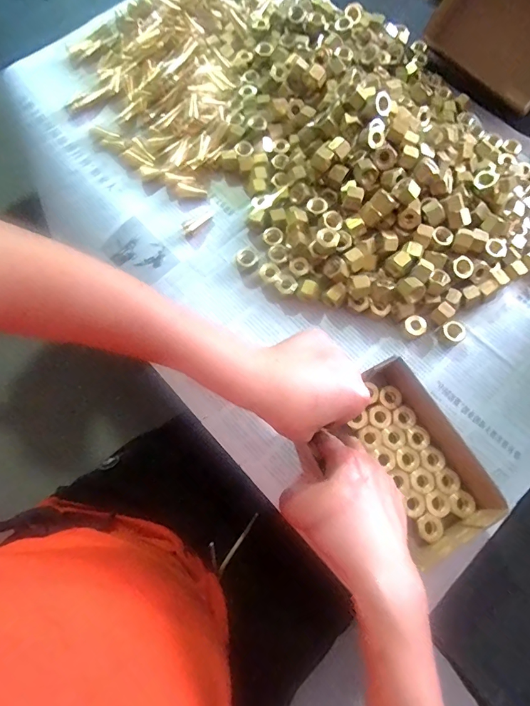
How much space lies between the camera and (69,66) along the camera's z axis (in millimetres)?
541

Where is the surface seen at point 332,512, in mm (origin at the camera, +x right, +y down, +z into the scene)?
(47, 111, 284)

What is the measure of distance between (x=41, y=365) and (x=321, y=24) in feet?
3.112

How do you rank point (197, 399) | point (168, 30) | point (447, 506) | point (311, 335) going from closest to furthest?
point (311, 335), point (447, 506), point (197, 399), point (168, 30)

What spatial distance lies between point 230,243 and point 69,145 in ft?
0.832

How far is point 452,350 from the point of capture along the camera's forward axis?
42.6 centimetres

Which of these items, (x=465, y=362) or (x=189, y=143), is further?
(x=189, y=143)

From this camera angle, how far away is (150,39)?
20.56 inches

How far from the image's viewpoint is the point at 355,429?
38.6 centimetres

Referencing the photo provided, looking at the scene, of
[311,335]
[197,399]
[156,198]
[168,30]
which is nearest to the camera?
[311,335]

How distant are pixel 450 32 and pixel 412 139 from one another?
219 mm

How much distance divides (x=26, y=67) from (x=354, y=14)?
0.437 metres

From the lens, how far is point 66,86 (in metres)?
0.532

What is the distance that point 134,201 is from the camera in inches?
18.90

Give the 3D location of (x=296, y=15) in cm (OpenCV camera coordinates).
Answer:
(3.9, -41.8, 50.5)

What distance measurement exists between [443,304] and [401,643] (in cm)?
30.2

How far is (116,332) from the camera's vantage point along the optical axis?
0.842ft

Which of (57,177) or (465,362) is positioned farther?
(57,177)

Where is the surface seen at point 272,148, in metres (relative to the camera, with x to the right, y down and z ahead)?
(0.009, -0.242, 0.483)

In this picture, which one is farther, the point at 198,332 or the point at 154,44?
the point at 154,44

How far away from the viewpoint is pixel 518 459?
15.51 inches

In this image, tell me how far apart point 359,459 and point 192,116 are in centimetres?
42.7

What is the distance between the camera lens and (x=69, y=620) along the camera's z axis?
0.250m
